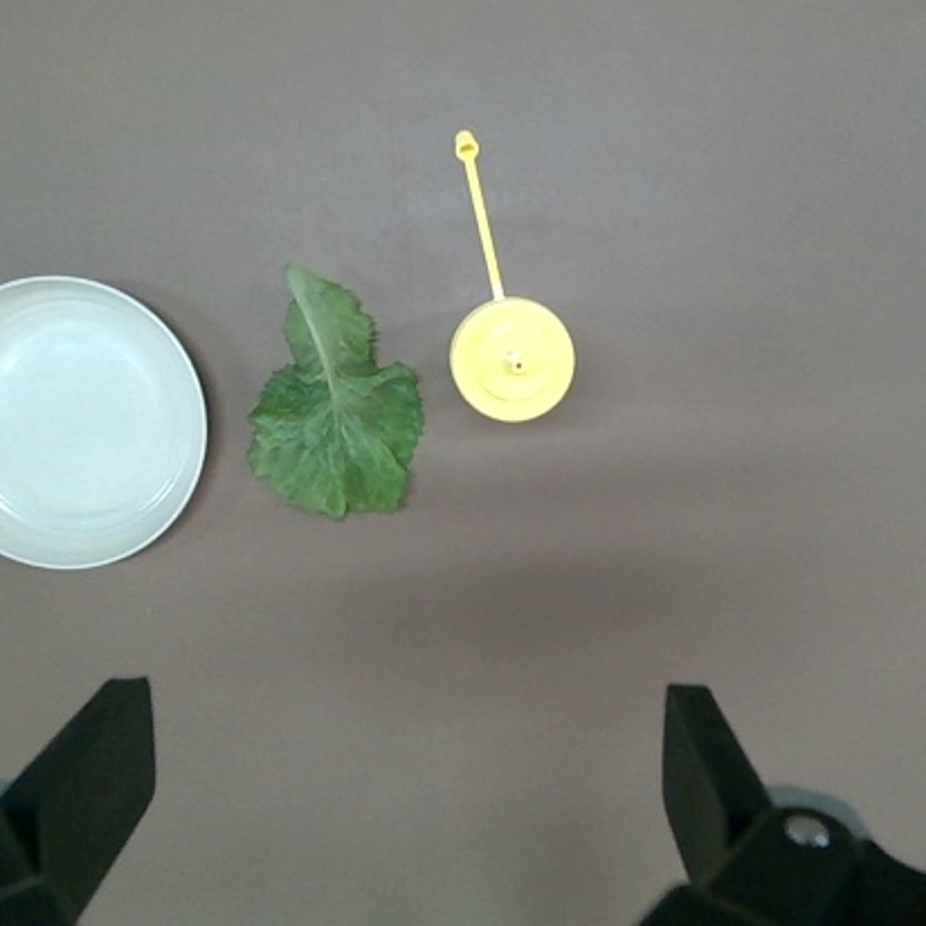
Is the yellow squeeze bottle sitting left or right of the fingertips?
Right.
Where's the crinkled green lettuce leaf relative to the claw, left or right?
Left.
